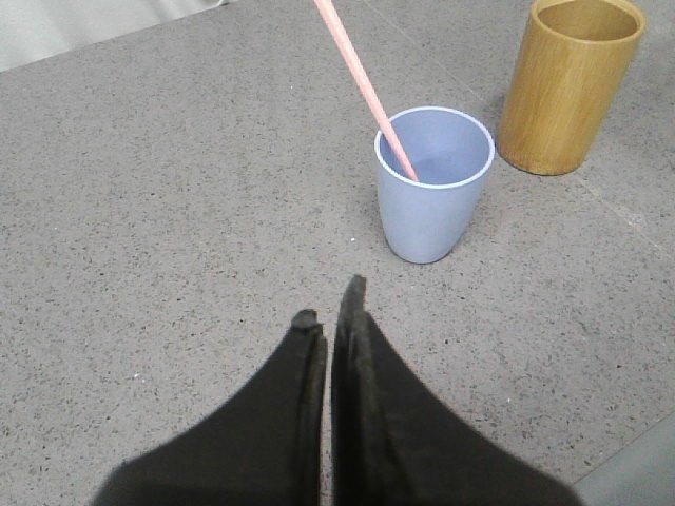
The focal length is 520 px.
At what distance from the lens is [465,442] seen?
7.0cm

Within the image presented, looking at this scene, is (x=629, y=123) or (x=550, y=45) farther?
(x=629, y=123)

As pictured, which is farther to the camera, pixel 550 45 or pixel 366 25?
pixel 366 25

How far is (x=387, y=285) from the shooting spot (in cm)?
40.1

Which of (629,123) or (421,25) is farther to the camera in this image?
(421,25)

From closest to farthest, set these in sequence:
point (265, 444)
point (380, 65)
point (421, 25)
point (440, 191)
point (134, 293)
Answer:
point (265, 444)
point (440, 191)
point (134, 293)
point (380, 65)
point (421, 25)

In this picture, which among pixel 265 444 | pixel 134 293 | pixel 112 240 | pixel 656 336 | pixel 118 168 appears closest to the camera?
pixel 265 444

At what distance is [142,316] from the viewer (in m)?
0.393

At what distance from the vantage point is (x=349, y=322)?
113mm

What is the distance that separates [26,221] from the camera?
0.457m

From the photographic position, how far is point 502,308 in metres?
0.385

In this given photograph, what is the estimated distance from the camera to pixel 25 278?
0.419 metres

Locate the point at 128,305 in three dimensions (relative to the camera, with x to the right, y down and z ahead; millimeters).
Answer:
(-162, 58, 400)

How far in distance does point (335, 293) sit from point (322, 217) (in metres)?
0.078

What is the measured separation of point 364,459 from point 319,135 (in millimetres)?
456

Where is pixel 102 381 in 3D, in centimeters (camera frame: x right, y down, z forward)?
(-16.4, 10.5, 36.2)

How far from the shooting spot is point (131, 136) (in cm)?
52.3

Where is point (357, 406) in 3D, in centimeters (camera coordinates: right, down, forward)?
(0.3, 3.0, 8.7)

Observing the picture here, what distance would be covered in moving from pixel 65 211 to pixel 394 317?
30.6 centimetres

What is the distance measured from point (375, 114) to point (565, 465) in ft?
0.811

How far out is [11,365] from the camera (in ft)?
1.222

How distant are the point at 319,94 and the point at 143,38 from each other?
0.804ft
